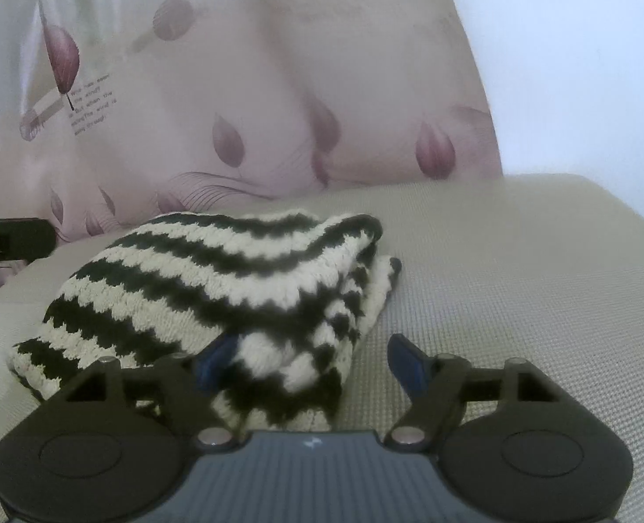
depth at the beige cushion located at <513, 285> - 7.8 inches
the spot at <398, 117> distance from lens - 15.3 inches
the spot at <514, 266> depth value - 8.5 inches
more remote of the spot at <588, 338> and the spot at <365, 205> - the spot at <365, 205>
